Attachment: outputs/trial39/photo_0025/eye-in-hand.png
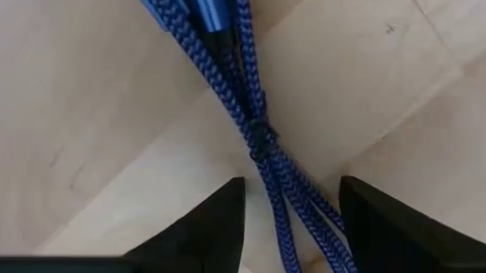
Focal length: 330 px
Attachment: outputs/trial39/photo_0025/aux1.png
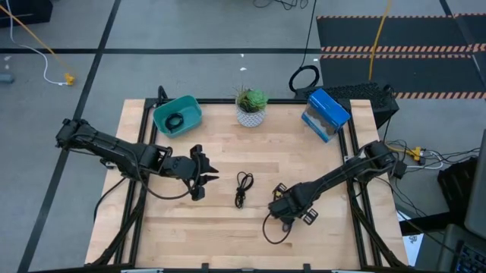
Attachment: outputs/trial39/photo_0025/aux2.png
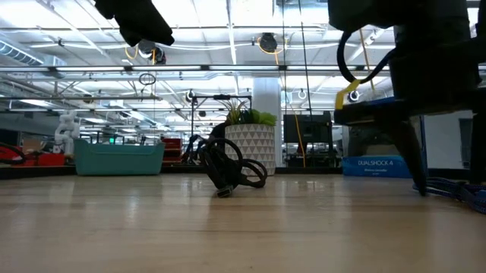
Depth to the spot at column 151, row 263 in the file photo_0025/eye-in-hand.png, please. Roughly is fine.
about 4 centimetres
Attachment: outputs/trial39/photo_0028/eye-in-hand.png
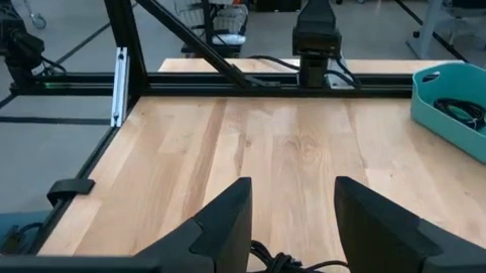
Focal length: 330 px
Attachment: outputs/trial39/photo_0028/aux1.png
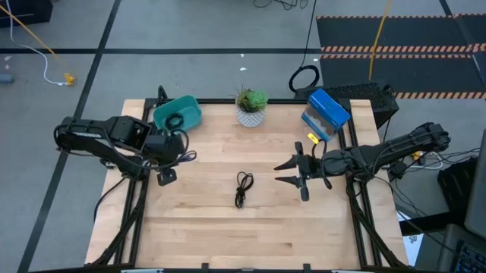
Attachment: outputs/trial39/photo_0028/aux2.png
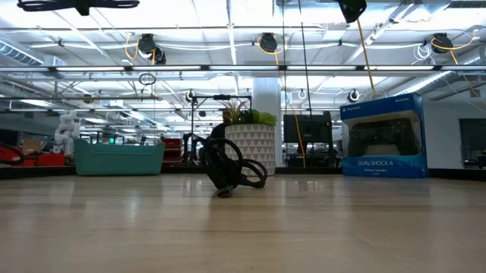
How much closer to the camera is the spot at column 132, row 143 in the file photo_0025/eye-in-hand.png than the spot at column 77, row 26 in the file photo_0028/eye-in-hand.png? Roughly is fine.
349 centimetres
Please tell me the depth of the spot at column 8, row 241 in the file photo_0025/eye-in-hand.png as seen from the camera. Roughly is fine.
about 11 centimetres
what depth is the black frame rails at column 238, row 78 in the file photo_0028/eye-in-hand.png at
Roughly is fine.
about 64 centimetres
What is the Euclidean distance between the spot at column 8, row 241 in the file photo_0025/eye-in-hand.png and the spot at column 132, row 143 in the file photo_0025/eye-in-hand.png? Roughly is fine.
about 6 centimetres
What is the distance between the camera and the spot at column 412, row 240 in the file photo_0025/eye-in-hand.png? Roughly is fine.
about 6 centimetres
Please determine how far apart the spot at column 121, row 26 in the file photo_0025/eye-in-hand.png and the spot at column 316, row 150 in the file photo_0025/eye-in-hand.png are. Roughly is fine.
about 6 centimetres
